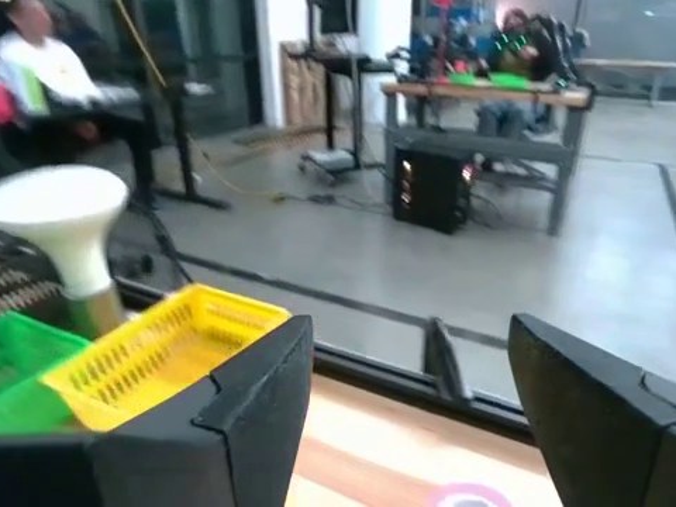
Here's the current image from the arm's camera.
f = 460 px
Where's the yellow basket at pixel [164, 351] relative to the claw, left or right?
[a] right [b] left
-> [b]
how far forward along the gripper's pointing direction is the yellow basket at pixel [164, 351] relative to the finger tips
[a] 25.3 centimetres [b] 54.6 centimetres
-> [a]
